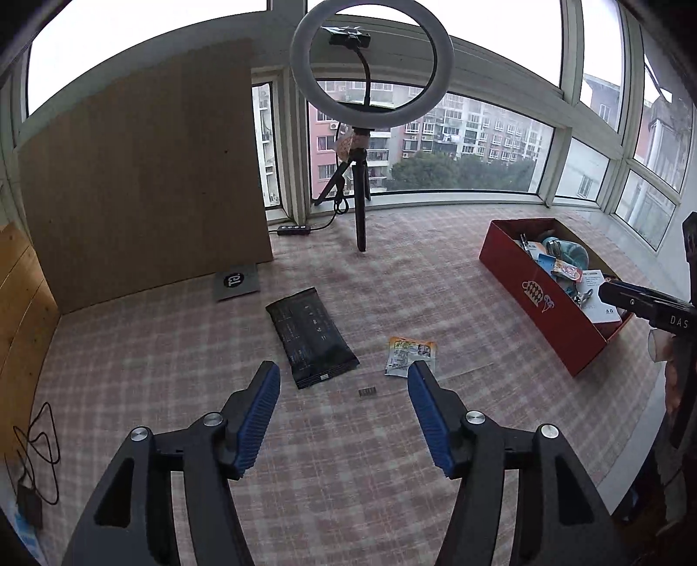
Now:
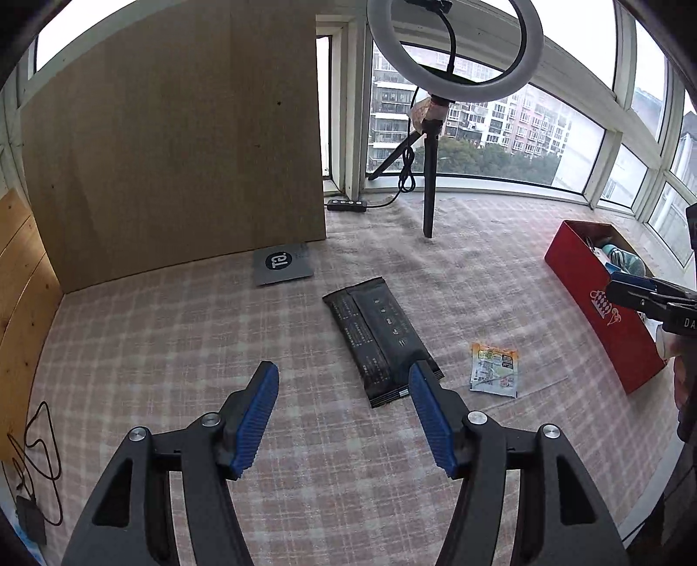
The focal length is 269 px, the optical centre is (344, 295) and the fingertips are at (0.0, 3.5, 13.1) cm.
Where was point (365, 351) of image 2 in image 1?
[293, 345]
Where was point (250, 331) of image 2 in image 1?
[210, 335]
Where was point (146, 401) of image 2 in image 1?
[131, 394]
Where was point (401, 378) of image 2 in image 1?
[322, 366]
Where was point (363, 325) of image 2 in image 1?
[293, 325]
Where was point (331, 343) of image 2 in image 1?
[270, 341]
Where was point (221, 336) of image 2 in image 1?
[188, 340]
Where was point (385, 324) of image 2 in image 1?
[311, 324]
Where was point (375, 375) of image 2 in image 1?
[300, 363]
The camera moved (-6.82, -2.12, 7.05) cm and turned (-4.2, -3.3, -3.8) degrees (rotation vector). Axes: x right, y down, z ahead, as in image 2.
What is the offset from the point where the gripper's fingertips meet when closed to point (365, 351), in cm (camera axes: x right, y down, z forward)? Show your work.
Same point in image 1: (293, 345)
Lens distortion: small
Without the rotation = (293, 345) rotated by (4.2, 3.3, 3.8) degrees = (307, 322)
Parallax in x = 307 - 365 = -58 px
Pixels from centre = 307 - 344 = -37 px
Depth = (focal length * move right - pixels from centre * move ahead) / parallax = (269 * (-6.82) - (-37) * 7.05) / (-58) = (-1834.58 - (-260.85)) / (-58) = -1573.73 / (-58) = 27.1 cm
Right of the camera: about 2.2 cm
Down from the camera: about 5.8 cm
Offset = (right, down, depth) - fingertips = (2.2, 5.8, 27.1) - (0.0, 3.5, 13.1) = (2.2, 2.3, 14.0) cm
Would the fingertips close on that exact spot? no
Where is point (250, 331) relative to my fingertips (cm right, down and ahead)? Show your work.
Same point in image 1: (210, 335)
Lens distortion: too large to triangulate
Depth by eye: about 28.9 cm
Right of the camera: about -10.7 cm
Down from the camera: about 4.0 cm
Offset = (right, down, depth) - fingertips = (-10.7, 4.0, 28.9) - (0.0, 3.5, 13.1) = (-10.7, 0.5, 15.8) cm
Would the fingertips close on that exact spot? no
